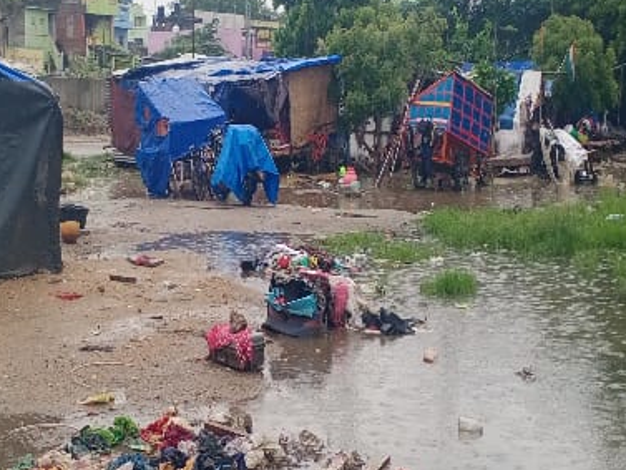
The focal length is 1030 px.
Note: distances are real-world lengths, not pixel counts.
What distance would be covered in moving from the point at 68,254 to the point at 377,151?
13376mm

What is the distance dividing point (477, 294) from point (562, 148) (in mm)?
13777

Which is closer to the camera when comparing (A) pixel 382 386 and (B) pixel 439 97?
(A) pixel 382 386

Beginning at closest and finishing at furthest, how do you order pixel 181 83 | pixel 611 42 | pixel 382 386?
1. pixel 382 386
2. pixel 181 83
3. pixel 611 42

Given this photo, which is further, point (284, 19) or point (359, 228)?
point (284, 19)

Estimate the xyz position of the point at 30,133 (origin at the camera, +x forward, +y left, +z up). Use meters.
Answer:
(11.46, 3.19, 1.15)

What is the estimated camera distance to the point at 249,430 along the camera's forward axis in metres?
7.26

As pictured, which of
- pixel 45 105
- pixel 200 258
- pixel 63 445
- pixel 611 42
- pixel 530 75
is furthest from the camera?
pixel 611 42

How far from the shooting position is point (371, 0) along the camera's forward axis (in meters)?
29.0

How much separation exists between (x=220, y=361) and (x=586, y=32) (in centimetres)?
2231

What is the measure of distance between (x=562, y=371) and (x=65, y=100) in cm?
3142

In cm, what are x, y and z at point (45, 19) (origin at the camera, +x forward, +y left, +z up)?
(4565, 1195, 965)

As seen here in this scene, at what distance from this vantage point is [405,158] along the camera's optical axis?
2475 cm

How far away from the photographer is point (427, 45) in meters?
26.0

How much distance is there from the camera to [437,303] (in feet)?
38.7

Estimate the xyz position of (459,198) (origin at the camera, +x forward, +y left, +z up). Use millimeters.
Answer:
(21602, -3006, 744)

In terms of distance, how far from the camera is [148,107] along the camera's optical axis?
21038mm

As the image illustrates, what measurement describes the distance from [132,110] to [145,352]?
18.1 metres

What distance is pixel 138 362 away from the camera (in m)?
8.75

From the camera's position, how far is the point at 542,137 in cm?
2559

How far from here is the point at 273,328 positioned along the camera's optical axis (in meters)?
10.2

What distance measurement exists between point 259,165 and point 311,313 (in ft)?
33.0

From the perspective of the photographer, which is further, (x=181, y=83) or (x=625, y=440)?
(x=181, y=83)
